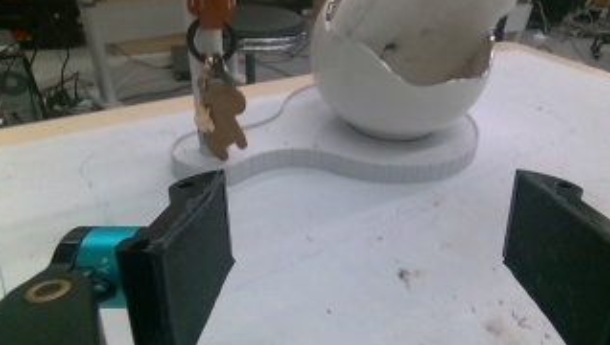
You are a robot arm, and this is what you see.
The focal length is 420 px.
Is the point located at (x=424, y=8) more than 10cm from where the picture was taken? Yes.
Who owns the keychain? I can't tell from the photo who owns it.
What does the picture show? Two dark gripper fingers face a white tabletop, where a keychain with a brown charm hangs from a post beside a rounded white container on a wavy-edged base.
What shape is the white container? It is rounded like a ball, with a jagged opening.
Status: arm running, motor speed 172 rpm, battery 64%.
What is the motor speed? 172 rpm
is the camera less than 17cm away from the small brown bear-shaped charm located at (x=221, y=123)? No.
